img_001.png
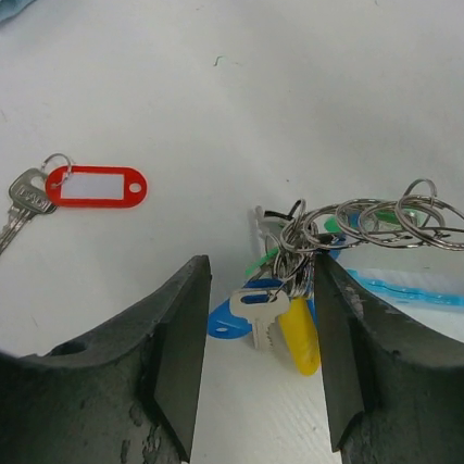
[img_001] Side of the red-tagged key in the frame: left.
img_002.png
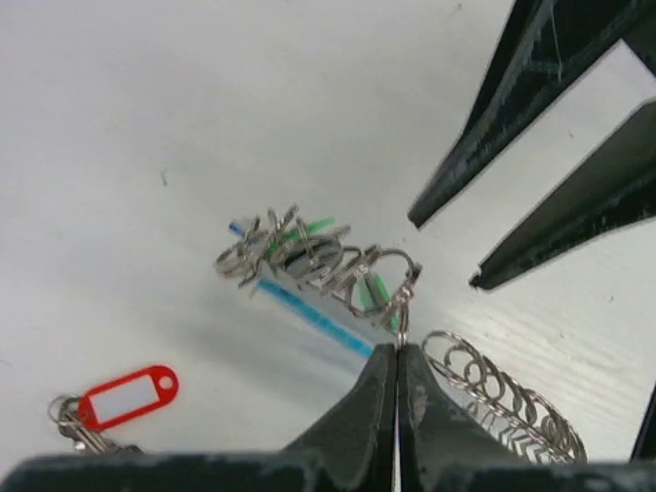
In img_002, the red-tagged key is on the left.
